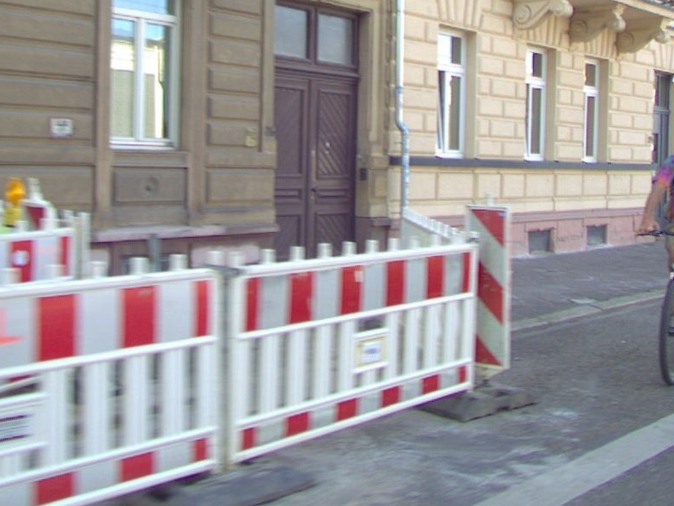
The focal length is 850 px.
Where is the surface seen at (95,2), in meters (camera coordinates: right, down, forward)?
(-2.34, -2.34, 7.93)

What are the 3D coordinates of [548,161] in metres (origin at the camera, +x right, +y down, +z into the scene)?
(3.41, -1.47, 14.56)

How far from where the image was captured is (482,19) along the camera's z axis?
1304 cm

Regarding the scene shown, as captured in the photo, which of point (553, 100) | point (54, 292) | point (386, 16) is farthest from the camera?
point (553, 100)

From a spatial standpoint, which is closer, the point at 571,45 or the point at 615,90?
the point at 571,45

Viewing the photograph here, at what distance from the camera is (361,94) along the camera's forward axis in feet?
37.2

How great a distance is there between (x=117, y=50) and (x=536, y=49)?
850 centimetres

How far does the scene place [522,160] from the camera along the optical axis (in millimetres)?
13983

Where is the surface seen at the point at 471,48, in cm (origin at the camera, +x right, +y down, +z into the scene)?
(201, -298, 1313)

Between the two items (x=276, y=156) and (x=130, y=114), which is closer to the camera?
(x=130, y=114)

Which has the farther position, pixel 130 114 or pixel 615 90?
pixel 615 90

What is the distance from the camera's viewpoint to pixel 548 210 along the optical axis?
14816mm

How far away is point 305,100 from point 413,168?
2089 millimetres

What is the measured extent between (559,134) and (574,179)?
0.88 metres

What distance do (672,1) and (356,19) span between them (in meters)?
7.20

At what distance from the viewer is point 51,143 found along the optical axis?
769 centimetres

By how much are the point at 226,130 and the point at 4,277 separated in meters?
4.82

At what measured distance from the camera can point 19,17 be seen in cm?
734

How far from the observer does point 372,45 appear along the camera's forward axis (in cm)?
1122

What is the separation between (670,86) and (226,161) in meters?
12.9

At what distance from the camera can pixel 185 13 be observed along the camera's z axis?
352 inches

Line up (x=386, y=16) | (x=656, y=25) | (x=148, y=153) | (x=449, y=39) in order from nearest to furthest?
1. (x=148, y=153)
2. (x=386, y=16)
3. (x=449, y=39)
4. (x=656, y=25)

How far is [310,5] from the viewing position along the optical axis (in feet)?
34.6
